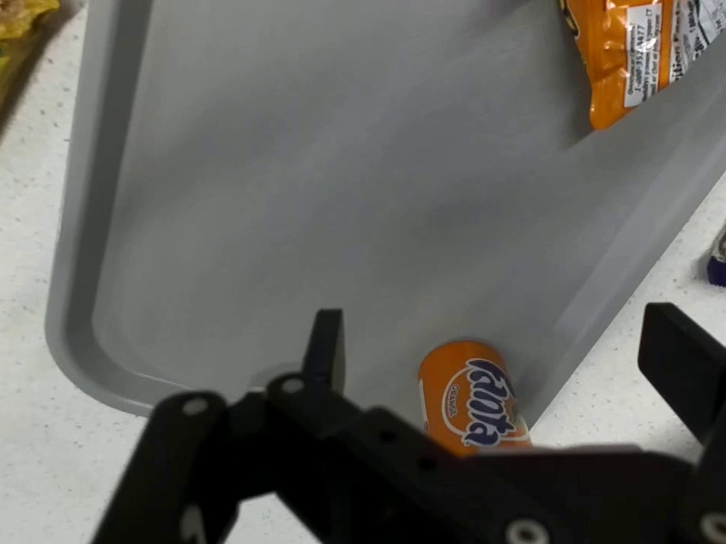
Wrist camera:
the orange-and-silver foil bag at column 645, row 54 z distance from camera: 22.4 cm.
dist the orange-and-silver foil bag at column 645, row 54 to point column 53, row 455: 44.3 cm.
point column 595, row 164 range from camera: 28.7 cm.
camera depth of point column 609, row 227: 30.6 cm.
point column 175, row 199 distance from lens: 30.1 cm.
point column 599, row 251–point column 595, row 164 distance: 5.5 cm.
point column 595, row 480 distance to camera: 8.6 cm.
